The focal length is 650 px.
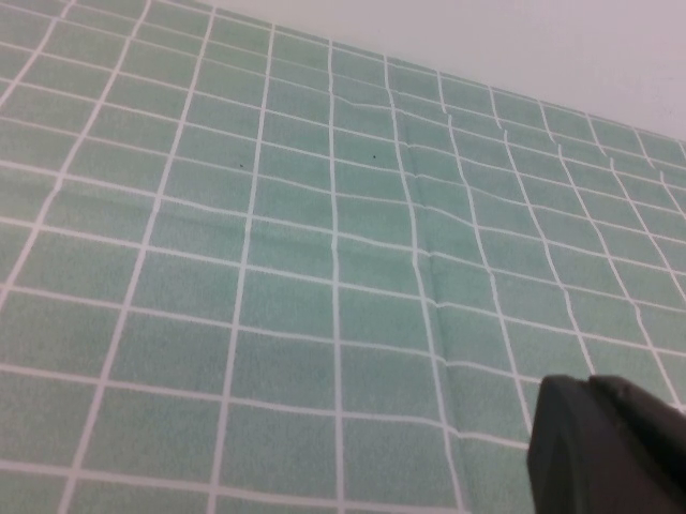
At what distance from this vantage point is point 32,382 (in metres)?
0.284

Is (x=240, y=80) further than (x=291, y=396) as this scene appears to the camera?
Yes

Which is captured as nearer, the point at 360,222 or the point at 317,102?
the point at 360,222

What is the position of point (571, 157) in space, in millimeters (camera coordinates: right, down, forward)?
(210, -96, 583)

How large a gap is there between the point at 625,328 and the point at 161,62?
1.260ft

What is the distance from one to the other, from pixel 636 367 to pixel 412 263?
0.147 meters

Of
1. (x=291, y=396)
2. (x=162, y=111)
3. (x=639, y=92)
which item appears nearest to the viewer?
(x=291, y=396)

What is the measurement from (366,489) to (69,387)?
138mm

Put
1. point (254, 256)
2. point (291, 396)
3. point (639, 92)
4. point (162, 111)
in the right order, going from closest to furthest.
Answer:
point (291, 396), point (254, 256), point (162, 111), point (639, 92)

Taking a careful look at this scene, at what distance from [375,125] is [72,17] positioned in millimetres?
251

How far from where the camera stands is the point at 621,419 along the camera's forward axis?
0.313 feet

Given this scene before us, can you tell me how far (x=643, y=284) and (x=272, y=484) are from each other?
0.318 meters

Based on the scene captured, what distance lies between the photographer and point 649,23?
58.7cm

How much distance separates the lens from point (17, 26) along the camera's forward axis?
479 millimetres

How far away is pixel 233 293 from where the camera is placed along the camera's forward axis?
35.2 centimetres

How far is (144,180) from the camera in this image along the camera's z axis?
1.314 ft

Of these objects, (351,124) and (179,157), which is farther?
(351,124)

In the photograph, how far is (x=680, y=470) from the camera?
0.085m

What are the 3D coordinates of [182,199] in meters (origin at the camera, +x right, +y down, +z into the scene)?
(-0.094, -0.040, 0.398)

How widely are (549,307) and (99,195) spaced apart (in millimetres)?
284

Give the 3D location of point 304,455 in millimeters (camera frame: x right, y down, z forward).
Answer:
(-14, 85, 290)

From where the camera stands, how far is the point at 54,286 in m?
0.325

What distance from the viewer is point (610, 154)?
608 mm
